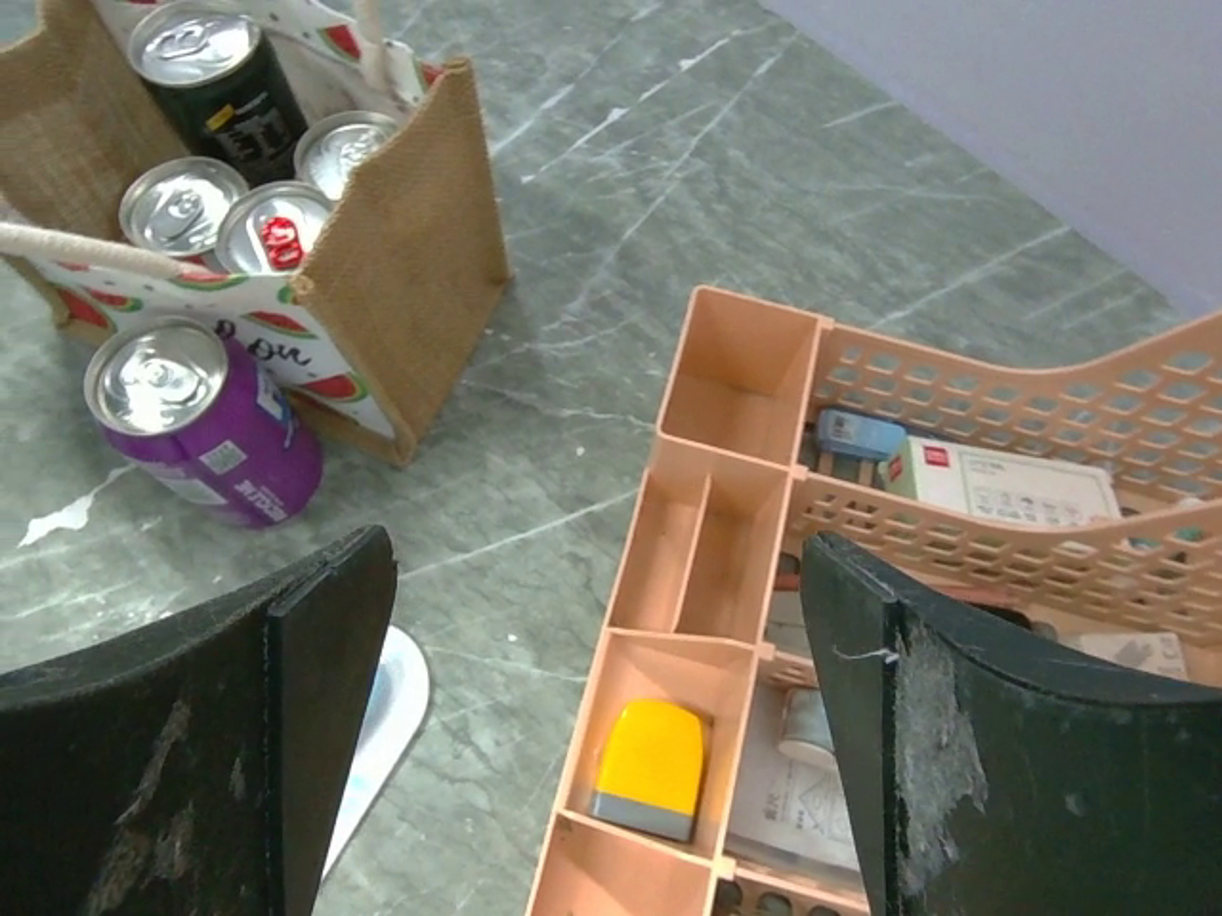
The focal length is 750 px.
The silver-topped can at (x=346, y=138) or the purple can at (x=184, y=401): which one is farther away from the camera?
The silver-topped can
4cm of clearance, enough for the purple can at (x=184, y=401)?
No
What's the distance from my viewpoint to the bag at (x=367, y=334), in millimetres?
328mm
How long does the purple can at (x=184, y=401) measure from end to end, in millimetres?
115mm
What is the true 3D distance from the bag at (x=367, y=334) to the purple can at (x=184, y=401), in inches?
3.0in
